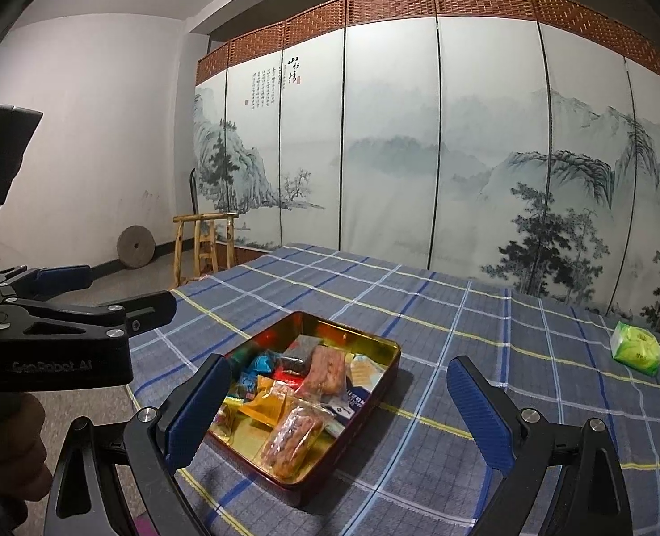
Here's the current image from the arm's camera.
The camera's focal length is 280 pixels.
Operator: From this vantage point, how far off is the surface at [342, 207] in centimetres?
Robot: 143.3cm
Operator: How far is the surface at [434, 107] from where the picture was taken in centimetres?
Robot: 101.2cm
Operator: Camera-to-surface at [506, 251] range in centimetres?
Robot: 101.0cm
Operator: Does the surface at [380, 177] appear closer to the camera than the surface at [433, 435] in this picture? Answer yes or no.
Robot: No
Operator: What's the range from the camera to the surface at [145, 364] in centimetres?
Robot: 33.9cm
